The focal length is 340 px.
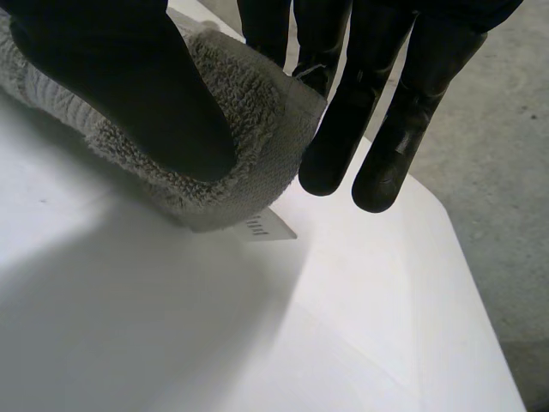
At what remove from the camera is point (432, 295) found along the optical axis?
317mm

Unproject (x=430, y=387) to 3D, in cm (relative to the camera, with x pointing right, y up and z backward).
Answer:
(10.2, -11.9, -21.6)

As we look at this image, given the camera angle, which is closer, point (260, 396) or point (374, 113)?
point (260, 396)

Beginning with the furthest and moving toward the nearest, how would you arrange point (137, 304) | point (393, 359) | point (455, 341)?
point (455, 341)
point (393, 359)
point (137, 304)

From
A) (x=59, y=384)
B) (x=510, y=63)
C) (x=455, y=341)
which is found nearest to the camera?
(x=59, y=384)

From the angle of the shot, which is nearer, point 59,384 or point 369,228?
point 59,384

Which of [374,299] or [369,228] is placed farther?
[369,228]

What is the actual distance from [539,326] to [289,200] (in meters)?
0.784

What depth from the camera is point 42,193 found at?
0.147 meters

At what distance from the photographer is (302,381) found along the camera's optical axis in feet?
0.519

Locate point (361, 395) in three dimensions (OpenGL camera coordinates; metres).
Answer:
(0.047, -0.100, -0.174)

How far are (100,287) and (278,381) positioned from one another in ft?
0.282

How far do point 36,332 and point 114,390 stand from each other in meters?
0.032

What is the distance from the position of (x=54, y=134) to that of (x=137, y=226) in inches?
2.75

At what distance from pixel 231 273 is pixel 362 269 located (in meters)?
0.129

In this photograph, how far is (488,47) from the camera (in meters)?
0.566

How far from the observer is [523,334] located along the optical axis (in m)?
0.754

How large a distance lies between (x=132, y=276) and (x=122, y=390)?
0.046m

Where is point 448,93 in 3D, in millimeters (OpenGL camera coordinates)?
(321, 200, -610)

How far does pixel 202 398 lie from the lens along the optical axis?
12.6 centimetres

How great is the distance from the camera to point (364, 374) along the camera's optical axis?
187 mm

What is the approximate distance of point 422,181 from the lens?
683 millimetres

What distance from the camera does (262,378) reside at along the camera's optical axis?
147mm
